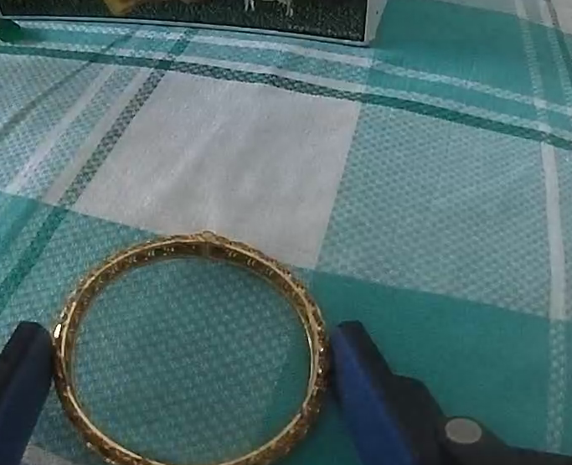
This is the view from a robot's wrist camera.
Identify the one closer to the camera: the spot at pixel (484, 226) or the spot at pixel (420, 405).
The spot at pixel (420, 405)
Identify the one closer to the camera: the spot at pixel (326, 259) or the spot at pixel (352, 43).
The spot at pixel (326, 259)
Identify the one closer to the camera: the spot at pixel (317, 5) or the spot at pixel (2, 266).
The spot at pixel (2, 266)
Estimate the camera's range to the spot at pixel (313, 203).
0.158 metres
